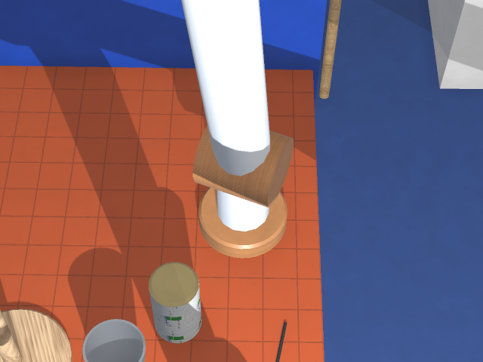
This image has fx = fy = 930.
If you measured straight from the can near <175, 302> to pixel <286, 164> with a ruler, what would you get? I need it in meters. 0.25 m
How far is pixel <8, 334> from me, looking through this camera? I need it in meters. 1.20 m
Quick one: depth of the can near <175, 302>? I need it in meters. 1.21 m
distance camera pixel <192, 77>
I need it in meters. 1.58 m
